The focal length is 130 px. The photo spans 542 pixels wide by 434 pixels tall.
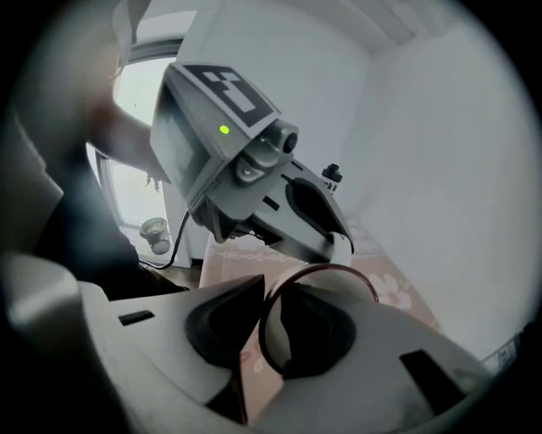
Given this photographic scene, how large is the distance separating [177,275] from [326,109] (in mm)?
1651

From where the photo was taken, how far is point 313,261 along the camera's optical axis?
0.356ft

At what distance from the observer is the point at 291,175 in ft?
0.407

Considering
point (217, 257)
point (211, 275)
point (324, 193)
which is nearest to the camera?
point (324, 193)

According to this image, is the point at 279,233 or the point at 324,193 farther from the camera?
the point at 324,193

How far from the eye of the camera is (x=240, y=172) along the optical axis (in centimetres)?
8.2

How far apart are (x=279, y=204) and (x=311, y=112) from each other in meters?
0.758

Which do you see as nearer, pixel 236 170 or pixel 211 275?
pixel 236 170

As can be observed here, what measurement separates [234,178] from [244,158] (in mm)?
16

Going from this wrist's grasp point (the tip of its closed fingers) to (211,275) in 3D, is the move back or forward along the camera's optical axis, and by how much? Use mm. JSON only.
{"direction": "forward", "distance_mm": 95}

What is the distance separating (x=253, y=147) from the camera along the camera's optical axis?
86mm

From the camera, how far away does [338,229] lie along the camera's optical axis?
5.07 inches

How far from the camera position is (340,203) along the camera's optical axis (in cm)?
71.0

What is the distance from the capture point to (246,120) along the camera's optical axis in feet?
0.231

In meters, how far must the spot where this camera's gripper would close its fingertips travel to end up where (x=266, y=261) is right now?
0.159

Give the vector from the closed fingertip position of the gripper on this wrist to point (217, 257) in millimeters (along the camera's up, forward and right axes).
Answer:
(-32, 129, -101)

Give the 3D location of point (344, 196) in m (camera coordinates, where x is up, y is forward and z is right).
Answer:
(0.106, 0.683, 0.427)

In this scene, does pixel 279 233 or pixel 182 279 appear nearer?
pixel 279 233

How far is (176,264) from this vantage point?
964mm

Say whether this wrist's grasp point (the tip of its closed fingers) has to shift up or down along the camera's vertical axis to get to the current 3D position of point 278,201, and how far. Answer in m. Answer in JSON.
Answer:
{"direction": "up", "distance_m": 0.064}

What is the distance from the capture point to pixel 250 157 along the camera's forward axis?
8.3 centimetres

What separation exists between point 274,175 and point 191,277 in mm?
1239

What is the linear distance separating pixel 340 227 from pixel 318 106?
0.771m

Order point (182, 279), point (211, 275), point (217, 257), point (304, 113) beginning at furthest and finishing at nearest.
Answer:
point (182, 279) > point (304, 113) > point (217, 257) > point (211, 275)

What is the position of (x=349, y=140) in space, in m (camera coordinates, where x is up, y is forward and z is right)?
(0.462, 0.656, 0.486)

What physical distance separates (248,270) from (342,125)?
90.3 centimetres

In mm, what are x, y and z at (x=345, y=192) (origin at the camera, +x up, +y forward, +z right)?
(125, 677, 429)
